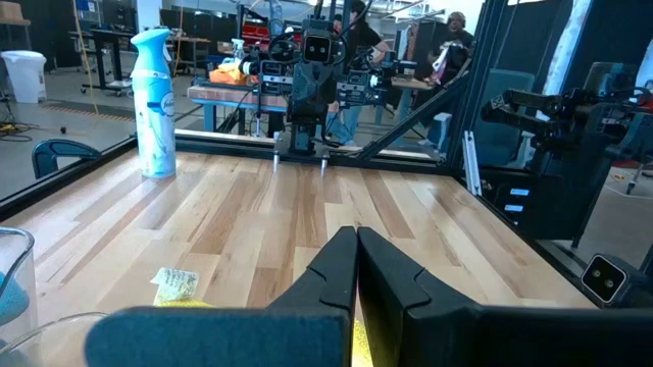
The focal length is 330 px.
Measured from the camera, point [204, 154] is 73.3 centimetres away.
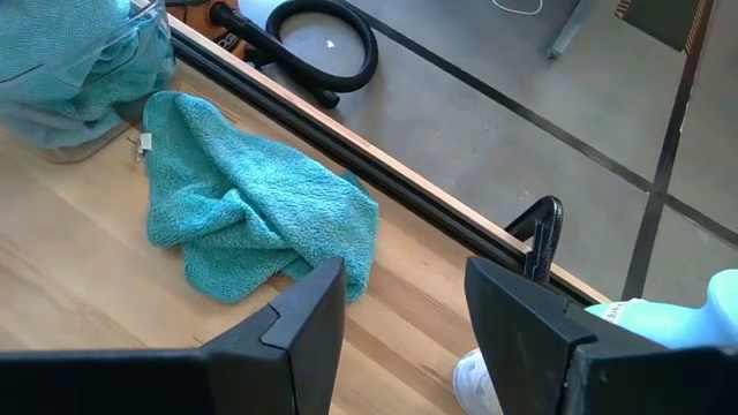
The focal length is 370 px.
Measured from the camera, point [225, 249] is 31.9 centimetres away.
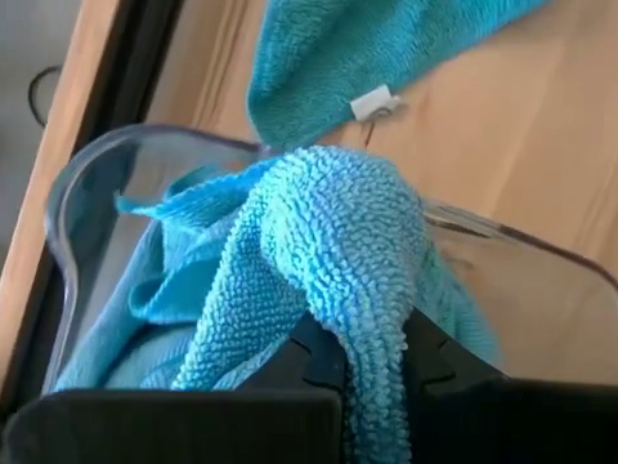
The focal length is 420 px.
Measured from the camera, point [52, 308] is 21.3 centimetres away.
